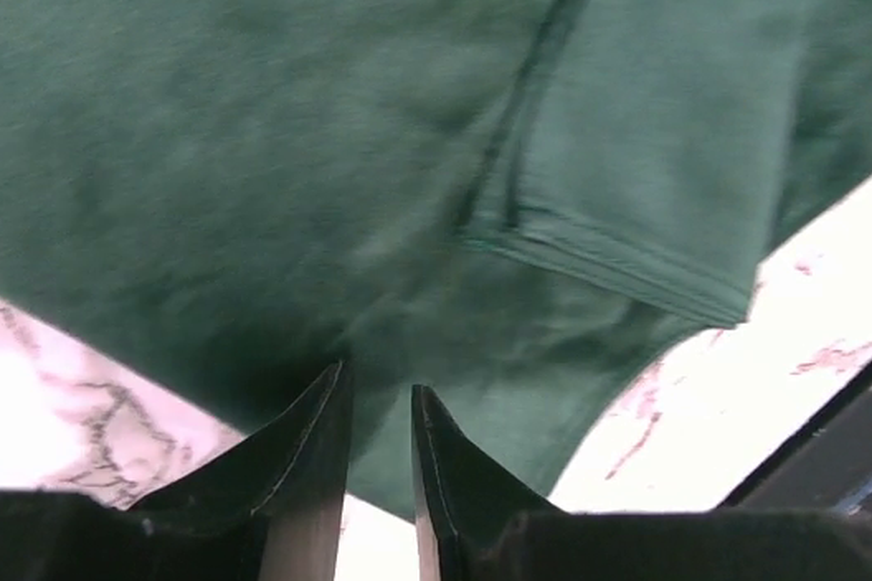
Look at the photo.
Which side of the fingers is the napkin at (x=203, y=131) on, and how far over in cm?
left by 2.9 centimetres
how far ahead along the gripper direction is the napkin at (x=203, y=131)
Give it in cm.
1.8 centimetres
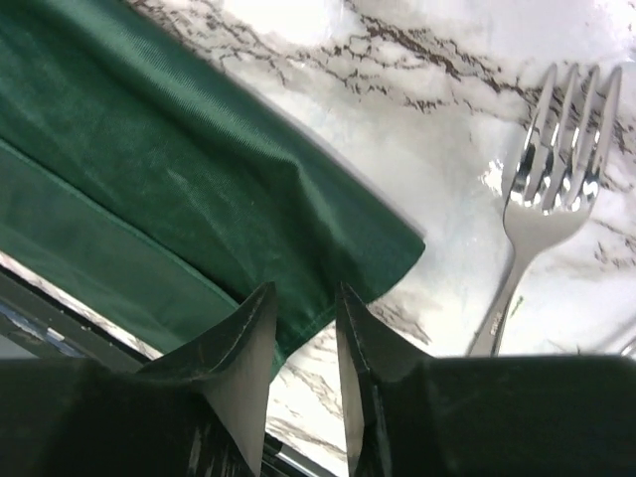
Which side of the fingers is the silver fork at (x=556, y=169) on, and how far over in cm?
right by 8.2 centimetres
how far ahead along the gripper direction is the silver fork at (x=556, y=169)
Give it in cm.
1.6 centimetres
